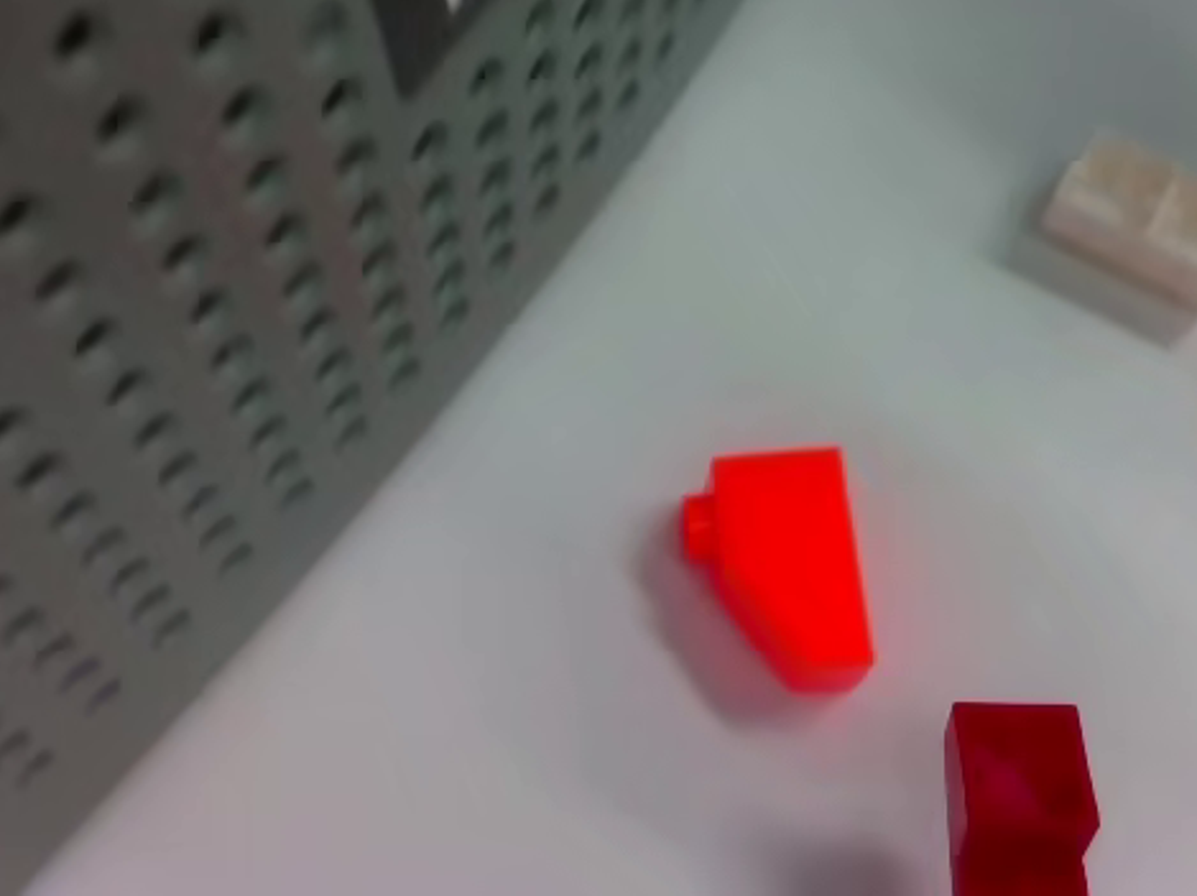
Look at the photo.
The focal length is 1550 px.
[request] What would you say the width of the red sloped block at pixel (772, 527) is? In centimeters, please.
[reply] 2.0 cm.
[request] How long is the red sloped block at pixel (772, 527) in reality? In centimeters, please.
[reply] 3.3 cm.
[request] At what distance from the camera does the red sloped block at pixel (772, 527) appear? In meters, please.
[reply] 0.217 m.
